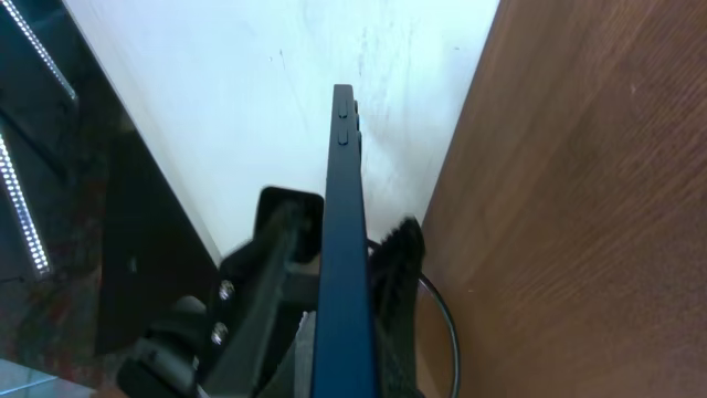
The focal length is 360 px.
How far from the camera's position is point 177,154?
1.332ft

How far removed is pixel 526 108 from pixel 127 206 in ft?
3.80

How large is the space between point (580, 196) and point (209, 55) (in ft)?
1.20

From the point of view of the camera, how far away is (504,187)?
1.412 feet

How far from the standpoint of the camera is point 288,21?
32.6 cm

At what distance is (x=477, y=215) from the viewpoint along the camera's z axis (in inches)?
19.70

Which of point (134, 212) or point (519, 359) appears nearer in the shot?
point (519, 359)

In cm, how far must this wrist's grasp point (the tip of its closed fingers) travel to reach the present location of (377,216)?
54.3

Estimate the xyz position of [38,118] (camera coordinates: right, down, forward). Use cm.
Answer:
(-192.7, -48.6, 219.0)

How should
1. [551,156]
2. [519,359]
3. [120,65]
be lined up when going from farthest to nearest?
[519,359] > [551,156] > [120,65]

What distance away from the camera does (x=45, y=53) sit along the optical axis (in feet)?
7.62

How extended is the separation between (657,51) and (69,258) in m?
2.49

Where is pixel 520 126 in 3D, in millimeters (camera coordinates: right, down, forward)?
(182, -76, 381)

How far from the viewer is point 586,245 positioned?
13.09 inches

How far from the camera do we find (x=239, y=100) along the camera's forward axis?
375mm

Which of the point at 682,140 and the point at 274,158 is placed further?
the point at 274,158

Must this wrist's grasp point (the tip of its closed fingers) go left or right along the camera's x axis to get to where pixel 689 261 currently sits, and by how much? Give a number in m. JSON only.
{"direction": "right", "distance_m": 0.239}

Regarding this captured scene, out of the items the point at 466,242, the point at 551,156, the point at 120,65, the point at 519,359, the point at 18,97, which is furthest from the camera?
the point at 18,97

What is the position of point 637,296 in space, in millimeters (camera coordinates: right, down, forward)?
(238, 82, 293)

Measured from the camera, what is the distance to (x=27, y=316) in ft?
5.76

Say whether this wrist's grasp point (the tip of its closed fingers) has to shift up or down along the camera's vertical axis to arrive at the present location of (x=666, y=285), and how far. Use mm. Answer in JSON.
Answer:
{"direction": "down", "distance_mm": 32}

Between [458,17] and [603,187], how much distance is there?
0.717 feet

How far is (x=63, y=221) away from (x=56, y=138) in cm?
55.9

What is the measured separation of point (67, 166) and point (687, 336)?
9.026 ft

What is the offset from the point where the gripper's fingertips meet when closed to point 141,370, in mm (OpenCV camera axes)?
(-133, 76, 131)

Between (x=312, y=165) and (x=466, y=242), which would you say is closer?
(x=312, y=165)

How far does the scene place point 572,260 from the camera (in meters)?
0.35
